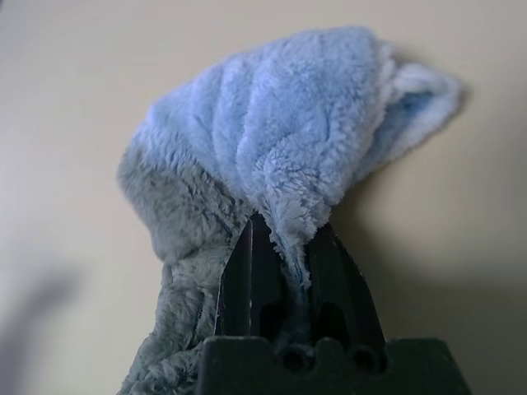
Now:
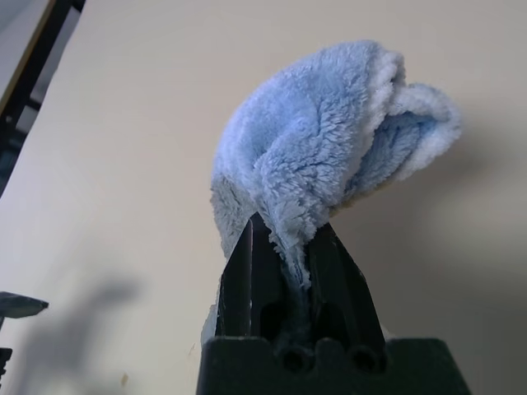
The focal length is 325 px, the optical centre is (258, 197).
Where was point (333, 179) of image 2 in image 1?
moved
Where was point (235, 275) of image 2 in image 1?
on the gripper
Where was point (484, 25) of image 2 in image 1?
out of view
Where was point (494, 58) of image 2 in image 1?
out of view
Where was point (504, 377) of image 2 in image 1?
out of view
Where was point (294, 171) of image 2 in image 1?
moved
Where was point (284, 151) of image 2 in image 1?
moved
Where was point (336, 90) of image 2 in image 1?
moved
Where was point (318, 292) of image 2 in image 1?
on the gripper
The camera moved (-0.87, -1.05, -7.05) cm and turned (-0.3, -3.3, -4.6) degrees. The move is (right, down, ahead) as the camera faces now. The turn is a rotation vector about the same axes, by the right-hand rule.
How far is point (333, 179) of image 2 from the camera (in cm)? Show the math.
Match in image 1: it moved, so can't triangulate
Estimated depth ≈ 9.6 cm
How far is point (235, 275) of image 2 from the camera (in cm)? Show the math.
Match in image 1: it moves with the camera, so can't triangulate
Estimated depth ≈ 8.9 cm
